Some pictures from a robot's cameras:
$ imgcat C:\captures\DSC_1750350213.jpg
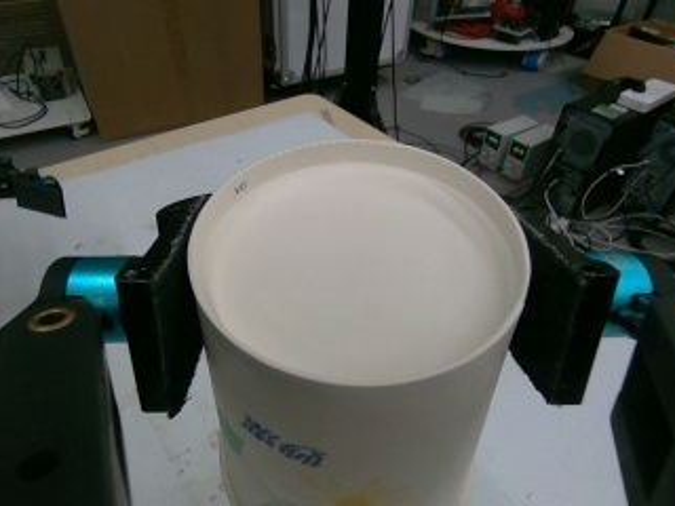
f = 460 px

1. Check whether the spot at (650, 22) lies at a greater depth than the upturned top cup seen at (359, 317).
Yes.
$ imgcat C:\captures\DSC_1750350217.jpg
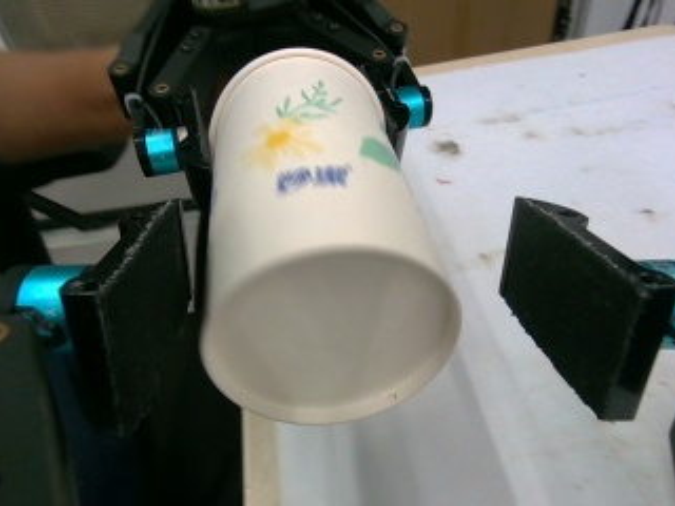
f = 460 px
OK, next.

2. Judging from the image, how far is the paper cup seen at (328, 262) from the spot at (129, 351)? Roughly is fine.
Roughly 4 centimetres.
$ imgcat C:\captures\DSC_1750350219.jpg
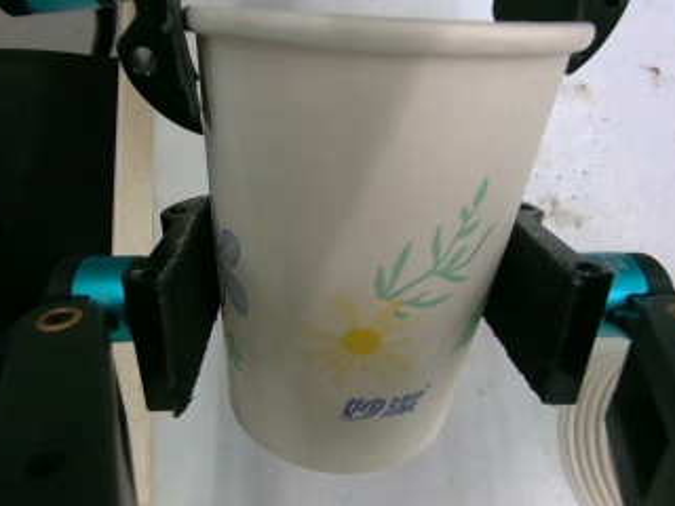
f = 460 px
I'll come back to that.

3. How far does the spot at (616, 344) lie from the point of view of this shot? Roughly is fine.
Roughly 20 centimetres.
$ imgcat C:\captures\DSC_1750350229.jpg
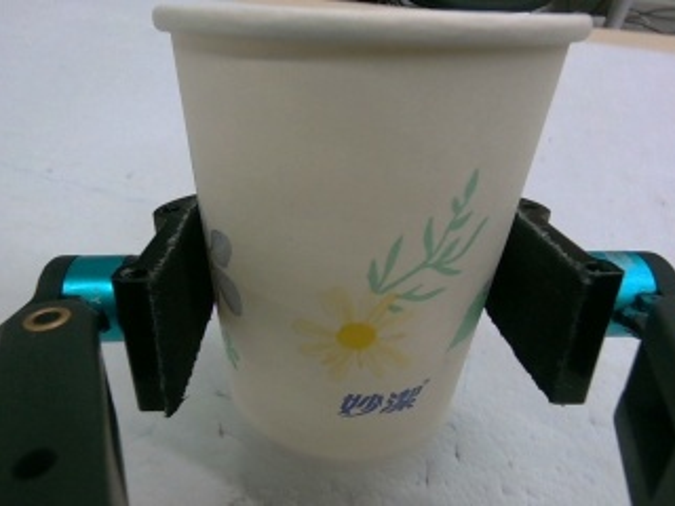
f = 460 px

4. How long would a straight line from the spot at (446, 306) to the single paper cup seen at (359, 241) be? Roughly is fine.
Roughly 2 centimetres.
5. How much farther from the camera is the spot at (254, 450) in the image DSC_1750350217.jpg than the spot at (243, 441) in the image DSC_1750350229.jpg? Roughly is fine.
9 centimetres.
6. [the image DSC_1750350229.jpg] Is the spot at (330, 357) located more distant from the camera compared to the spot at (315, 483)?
No.
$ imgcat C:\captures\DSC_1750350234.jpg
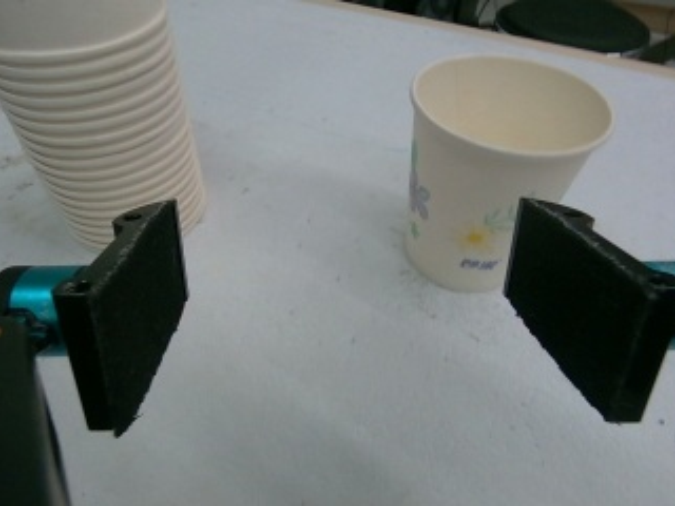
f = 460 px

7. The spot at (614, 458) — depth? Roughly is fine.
Roughly 16 centimetres.
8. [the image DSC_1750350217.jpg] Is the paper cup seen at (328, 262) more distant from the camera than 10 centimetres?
No.
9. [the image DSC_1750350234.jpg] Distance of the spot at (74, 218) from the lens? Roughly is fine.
Roughly 20 centimetres.
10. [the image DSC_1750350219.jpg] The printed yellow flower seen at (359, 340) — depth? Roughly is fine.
Roughly 8 centimetres.
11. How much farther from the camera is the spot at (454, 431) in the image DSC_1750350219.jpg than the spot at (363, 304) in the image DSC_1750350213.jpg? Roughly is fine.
9 centimetres.
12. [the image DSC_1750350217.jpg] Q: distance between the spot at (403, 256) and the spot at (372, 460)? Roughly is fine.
Roughly 15 centimetres.
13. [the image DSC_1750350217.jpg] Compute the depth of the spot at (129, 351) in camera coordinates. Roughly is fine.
Roughly 7 centimetres.
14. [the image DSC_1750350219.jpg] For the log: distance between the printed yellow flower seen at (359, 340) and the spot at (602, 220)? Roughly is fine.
Roughly 18 centimetres.
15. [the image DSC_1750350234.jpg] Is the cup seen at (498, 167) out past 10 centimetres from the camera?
Yes.
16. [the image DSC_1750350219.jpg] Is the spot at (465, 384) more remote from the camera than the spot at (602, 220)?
No.
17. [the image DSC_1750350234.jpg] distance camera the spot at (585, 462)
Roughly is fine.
Roughly 16 centimetres.
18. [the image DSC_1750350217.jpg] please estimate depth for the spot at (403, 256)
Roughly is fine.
Roughly 8 centimetres.
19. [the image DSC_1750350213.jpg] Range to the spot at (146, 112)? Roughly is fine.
Roughly 187 centimetres.
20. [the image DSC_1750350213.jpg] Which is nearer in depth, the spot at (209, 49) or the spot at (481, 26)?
The spot at (209, 49).
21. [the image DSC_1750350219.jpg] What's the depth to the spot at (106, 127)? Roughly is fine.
Roughly 29 centimetres.
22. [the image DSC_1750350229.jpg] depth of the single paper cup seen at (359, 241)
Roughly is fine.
Roughly 7 centimetres.
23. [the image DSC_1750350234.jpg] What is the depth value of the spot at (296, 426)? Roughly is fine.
Roughly 16 centimetres.
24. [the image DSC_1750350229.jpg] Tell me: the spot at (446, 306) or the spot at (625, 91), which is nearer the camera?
The spot at (446, 306).
